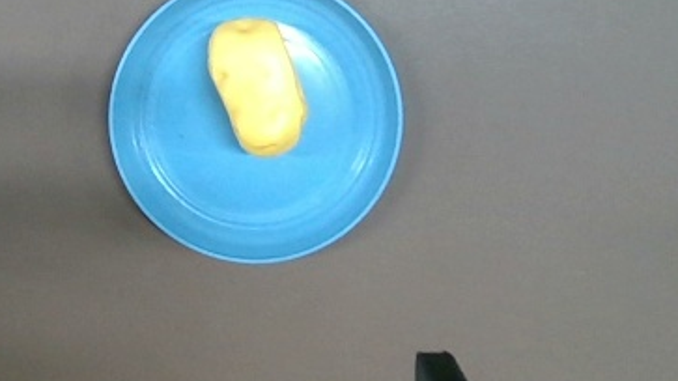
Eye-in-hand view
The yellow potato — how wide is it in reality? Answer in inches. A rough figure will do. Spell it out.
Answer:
two inches
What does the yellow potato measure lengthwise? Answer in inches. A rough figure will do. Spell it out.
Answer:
four inches
